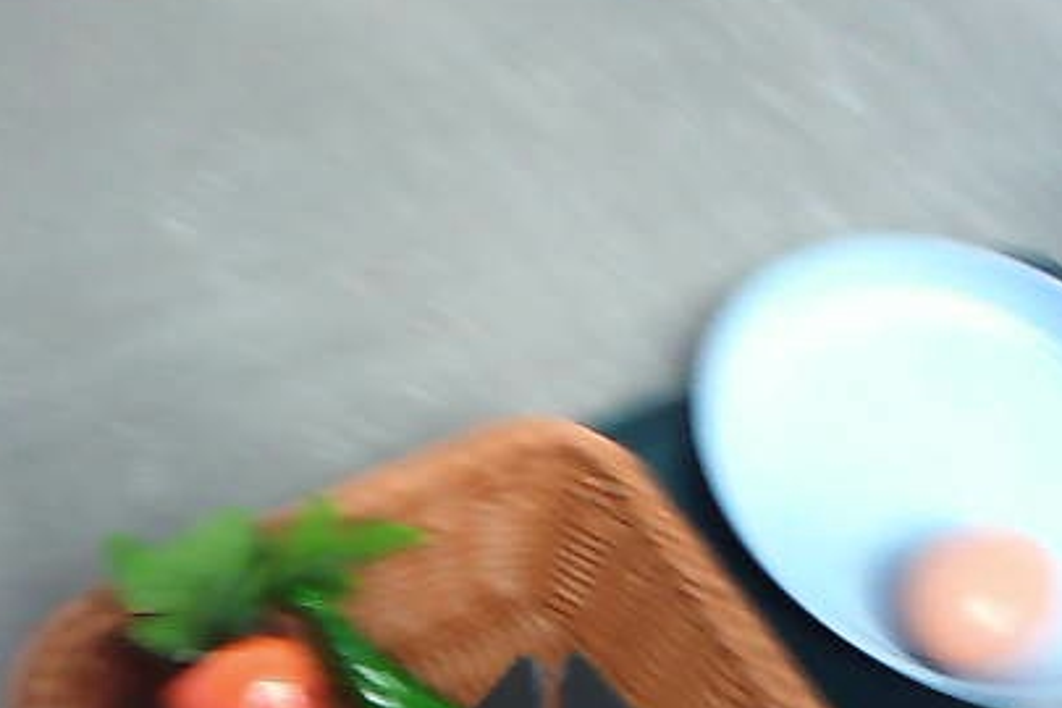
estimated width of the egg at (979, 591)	5.2 cm
